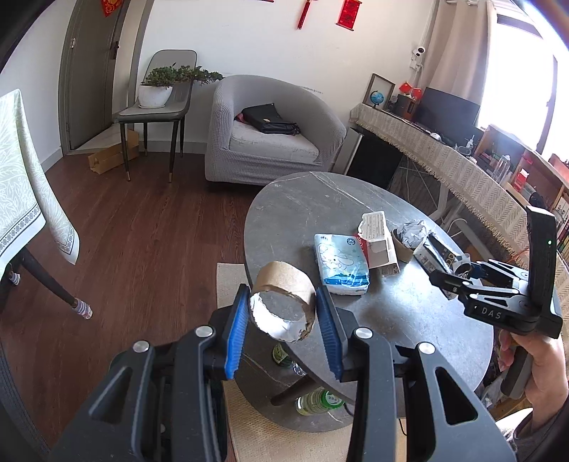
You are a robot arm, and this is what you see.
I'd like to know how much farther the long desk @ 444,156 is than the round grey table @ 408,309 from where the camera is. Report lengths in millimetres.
600
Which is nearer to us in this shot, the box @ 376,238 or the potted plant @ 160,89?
box
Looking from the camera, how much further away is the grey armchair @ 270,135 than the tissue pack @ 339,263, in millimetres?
862
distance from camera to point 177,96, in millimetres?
1104
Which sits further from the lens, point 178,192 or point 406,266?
point 178,192
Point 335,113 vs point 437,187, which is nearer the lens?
point 437,187
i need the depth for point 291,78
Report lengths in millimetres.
1289
